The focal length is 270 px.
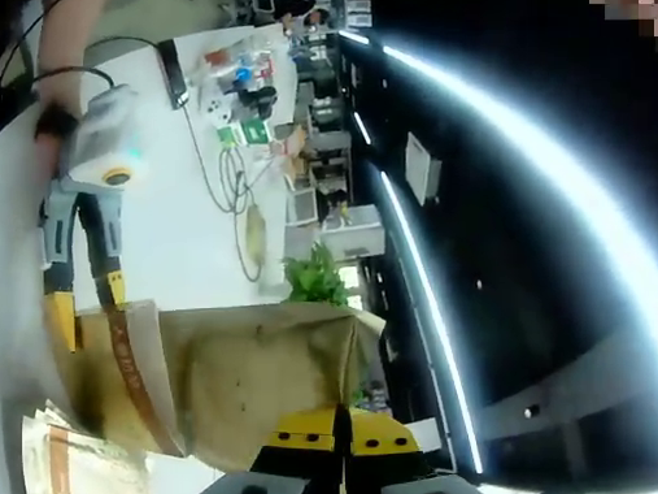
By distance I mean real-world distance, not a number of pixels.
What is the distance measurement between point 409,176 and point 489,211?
1885mm

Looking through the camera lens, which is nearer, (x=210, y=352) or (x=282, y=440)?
(x=282, y=440)

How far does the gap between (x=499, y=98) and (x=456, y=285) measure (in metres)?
2.506

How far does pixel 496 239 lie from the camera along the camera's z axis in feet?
8.404

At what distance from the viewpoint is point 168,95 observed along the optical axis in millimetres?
421

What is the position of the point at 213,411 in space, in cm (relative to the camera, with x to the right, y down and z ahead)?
(-7.3, 9.7, 13.5)

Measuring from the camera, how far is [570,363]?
4.976 ft

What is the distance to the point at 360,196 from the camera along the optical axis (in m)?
6.046

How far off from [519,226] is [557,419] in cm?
197.9

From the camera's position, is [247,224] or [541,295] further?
[541,295]

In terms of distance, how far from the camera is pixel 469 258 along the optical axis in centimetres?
313.5

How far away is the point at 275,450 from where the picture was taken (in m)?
0.067

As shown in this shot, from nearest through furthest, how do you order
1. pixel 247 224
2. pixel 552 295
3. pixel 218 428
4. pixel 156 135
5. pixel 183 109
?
pixel 218 428
pixel 156 135
pixel 183 109
pixel 247 224
pixel 552 295

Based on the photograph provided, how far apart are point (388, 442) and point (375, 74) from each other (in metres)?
5.833

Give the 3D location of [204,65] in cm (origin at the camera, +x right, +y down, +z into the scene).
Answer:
(-32.5, -46.7, 53.7)

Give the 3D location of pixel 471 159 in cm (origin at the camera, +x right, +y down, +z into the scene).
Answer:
(162.2, -106.2, 278.0)

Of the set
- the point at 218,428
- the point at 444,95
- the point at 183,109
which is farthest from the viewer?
the point at 444,95

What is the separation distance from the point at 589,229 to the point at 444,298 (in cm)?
266.5

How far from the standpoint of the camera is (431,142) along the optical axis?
11.770 ft

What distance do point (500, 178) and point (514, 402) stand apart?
2499 millimetres

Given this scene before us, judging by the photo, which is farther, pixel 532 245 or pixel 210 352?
pixel 532 245

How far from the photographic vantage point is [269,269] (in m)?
1.110

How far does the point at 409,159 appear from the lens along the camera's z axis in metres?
4.167
